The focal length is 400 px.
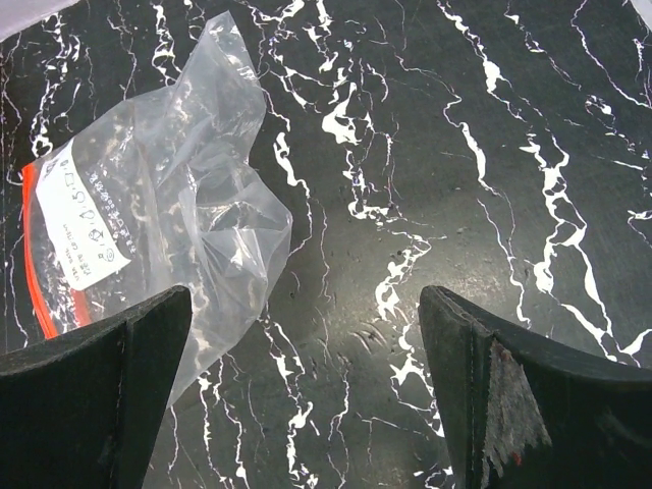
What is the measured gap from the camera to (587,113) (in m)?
0.285

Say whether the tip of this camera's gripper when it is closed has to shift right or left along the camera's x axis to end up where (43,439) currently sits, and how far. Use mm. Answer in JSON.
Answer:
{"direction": "left", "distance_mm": 39}

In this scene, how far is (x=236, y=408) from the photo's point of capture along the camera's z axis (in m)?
0.296

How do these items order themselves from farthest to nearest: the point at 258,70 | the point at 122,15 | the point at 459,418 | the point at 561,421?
the point at 122,15 > the point at 258,70 > the point at 459,418 > the point at 561,421

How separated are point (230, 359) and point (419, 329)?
5.66 inches

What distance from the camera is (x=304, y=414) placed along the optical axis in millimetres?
283

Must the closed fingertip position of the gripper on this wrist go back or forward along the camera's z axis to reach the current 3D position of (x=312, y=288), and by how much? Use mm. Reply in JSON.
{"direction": "forward", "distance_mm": 155}

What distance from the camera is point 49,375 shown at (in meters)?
0.070

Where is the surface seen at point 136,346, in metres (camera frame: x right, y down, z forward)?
(-0.048, 0.025, 0.099)

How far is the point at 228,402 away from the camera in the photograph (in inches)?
11.76

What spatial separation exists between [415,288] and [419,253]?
0.026 m

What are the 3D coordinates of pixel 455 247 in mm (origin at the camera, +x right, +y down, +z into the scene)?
(92, -1, 286)

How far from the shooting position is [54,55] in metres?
0.445

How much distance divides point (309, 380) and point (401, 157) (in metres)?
0.182

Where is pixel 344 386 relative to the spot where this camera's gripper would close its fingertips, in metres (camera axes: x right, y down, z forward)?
(0.021, 0.080, 0.132)

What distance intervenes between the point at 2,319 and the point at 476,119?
17.88 inches

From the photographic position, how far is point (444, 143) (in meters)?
0.307

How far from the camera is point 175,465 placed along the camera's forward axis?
11.69 inches

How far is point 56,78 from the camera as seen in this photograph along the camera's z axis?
1.425 ft

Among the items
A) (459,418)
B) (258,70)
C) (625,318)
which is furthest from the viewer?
(258,70)

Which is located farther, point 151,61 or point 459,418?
point 151,61

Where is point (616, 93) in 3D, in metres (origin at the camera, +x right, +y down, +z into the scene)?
(0.208, -0.111, 0.284)

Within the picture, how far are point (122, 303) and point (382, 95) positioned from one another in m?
0.264

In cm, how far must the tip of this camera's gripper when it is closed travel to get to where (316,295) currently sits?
15.4

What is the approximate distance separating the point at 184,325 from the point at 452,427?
0.089 metres

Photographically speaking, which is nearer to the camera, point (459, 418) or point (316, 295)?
point (459, 418)

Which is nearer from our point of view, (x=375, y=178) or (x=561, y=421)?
(x=561, y=421)
